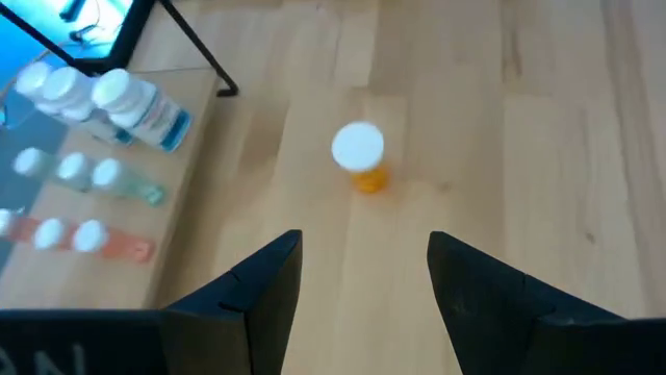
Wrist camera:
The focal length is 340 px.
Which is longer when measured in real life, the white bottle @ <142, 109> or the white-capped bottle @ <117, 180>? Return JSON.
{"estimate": "white bottle"}
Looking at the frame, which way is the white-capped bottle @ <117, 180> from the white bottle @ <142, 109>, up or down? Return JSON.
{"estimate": "down"}
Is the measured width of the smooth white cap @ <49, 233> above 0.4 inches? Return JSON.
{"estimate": true}
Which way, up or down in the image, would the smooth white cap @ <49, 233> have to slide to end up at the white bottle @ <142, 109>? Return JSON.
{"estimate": "up"}
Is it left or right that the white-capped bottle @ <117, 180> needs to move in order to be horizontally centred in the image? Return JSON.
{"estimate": "right"}
